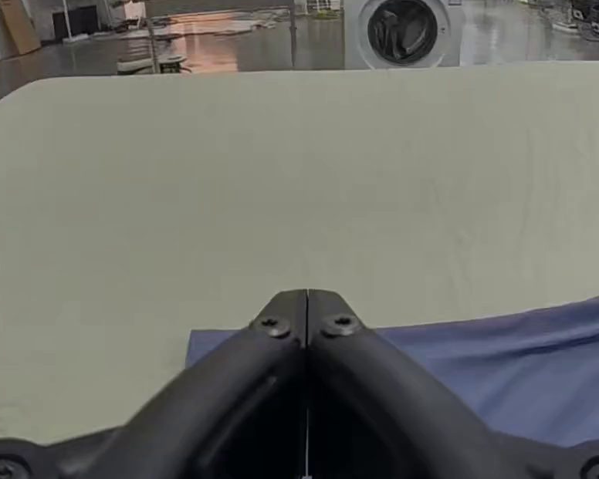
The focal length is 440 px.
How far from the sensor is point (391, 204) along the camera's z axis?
494 millimetres

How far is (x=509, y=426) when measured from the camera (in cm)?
26.3

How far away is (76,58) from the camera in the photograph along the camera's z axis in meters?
4.036

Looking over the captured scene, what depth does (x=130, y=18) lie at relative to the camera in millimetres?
5663

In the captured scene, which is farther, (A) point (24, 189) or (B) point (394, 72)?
(B) point (394, 72)

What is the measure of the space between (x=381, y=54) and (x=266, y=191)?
1.712 m

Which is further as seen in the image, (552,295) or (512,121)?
(512,121)

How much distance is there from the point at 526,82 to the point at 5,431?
1011 millimetres

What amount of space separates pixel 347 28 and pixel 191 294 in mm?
1828

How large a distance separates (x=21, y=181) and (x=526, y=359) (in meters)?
0.645

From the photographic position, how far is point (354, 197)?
51.4cm

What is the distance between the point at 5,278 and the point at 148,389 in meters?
0.217

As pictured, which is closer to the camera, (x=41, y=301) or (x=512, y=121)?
(x=41, y=301)

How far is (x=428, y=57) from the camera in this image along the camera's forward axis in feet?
6.357

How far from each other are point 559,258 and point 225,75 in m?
0.838

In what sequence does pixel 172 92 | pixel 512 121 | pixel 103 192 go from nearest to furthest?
pixel 103 192 → pixel 512 121 → pixel 172 92

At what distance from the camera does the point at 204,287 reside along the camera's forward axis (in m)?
0.398

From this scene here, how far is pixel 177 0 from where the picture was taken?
1777mm

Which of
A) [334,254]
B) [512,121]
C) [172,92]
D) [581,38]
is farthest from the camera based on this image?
[581,38]

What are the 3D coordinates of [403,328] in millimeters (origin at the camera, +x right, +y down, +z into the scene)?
(81, 73, 345)

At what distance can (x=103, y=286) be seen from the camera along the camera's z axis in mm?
394

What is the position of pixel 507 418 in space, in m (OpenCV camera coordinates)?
(0.136, 0.130, 0.269)

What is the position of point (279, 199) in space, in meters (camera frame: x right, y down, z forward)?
(-0.024, -0.047, 0.519)
